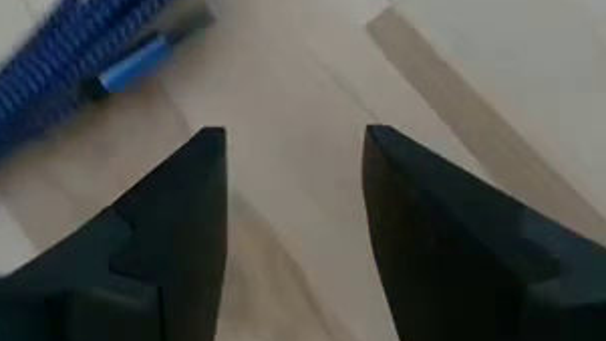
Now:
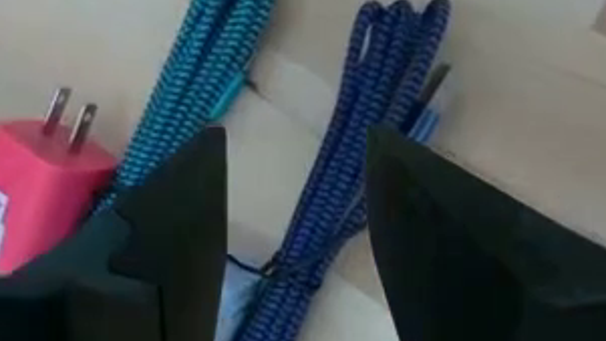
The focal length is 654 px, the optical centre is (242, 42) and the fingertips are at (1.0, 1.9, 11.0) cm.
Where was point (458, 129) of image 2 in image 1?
[189, 76]
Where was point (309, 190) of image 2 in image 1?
out of view
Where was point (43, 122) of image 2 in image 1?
out of view
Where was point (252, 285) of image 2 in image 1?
out of view
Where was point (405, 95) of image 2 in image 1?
[142, 11]
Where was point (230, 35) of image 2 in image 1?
out of view
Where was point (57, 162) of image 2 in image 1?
out of view
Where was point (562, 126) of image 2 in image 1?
[292, 112]
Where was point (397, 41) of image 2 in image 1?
out of view
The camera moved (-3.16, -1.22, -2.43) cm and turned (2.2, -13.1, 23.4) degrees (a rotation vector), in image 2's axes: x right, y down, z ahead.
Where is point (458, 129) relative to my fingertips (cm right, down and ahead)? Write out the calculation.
Match in image 1: (189, 76)
Lens distortion: small
With the camera's turn undone = (189, 76) rotated by (-2.2, 13.1, -23.4) degrees = (359, 89)
Parallax in x = 359 − 458 = -99 px
Pixels from centre = 359 − 242 = 117 px
Depth = (focal length × move right − pixels from centre × move ahead) ÷ parallax = (654 × (-3.16) − 117 × (-2.43)) ÷ (-99) = (-2066.64 − (-284.31)) ÷ (-99) = -1782.33 ÷ (-99) = 18.0 cm
Right of the camera = (x − centre x) × depth ÷ focal length = (458 − 242) × 18.0 ÷ 654 = 5.9 cm
Down from the camera = (y − centre y) × depth ÷ focal length = (129 − 42) × 18.0 ÷ 654 = 2.4 cm
From the fingertips = (right, down, depth) − fingertips = (5.9, 2.4, 18.0) − (1.0, 1.9, 11.0) = (4.9, 0.5, 7.0) cm
Between the fingers? no
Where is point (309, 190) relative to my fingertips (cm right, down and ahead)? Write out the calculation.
Match in image 1: out of view, so can't triangulate
Depth by eye ≈ 18.2 cm
Right of the camera = (x − centre x) × depth ÷ focal length = (309 − 242) × 18.2 ÷ 654 = 1.9 cm
Down from the camera = (y − centre y) × depth ÷ focal length = (190 − 42) × 18.2 ÷ 654 = 4.1 cm
From the fingertips = (right, down, depth) − fingertips = (1.9, 4.1, 18.2) − (1.0, 1.9, 11.0) = (0.9, 2.2, 7.2) cm
Between the fingers? no
